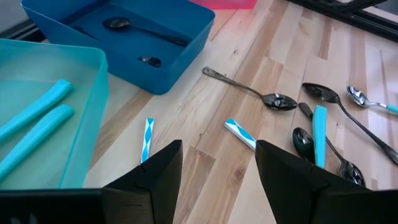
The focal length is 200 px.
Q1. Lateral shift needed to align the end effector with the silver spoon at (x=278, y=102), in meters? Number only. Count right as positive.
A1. 0.119

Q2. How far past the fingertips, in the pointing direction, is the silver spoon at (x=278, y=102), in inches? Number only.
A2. 9.0

